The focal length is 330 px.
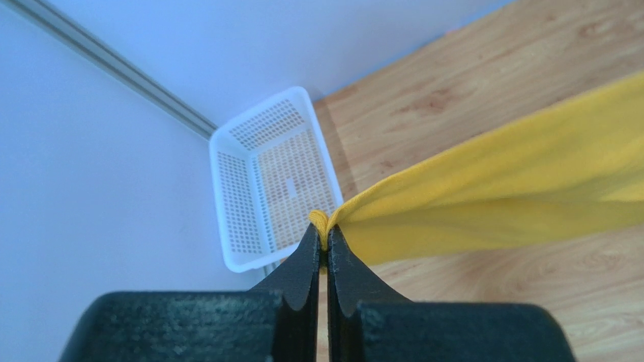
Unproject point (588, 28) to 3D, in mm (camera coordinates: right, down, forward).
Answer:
(514, -295, 626)

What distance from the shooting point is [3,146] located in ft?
1.292

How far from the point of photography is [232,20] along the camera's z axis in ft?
1.960

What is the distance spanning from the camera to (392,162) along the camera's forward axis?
689mm

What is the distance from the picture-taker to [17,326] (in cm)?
33.7

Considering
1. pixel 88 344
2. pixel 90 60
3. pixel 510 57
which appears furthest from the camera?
pixel 510 57

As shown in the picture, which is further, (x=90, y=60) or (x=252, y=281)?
(x=252, y=281)

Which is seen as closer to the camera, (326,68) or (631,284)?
(631,284)

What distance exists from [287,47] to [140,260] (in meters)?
0.479

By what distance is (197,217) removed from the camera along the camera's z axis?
65.0 centimetres

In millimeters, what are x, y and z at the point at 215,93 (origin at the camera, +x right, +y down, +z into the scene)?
(-235, -194, 732)

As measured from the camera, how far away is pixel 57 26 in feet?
1.671

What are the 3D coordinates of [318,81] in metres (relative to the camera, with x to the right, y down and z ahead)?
(-0.008, -0.234, 0.779)

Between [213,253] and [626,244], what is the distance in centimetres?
69.6

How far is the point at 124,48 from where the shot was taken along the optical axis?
0.590m

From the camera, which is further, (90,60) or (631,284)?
(90,60)

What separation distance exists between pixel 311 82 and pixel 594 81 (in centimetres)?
55.6

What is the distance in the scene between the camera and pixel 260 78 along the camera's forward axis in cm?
73.0

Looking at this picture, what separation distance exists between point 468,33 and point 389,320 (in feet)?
2.739

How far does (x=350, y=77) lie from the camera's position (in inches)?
31.25

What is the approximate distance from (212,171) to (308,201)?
0.224 m

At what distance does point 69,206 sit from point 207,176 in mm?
315

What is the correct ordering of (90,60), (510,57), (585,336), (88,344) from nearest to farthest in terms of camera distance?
1. (88,344)
2. (585,336)
3. (90,60)
4. (510,57)
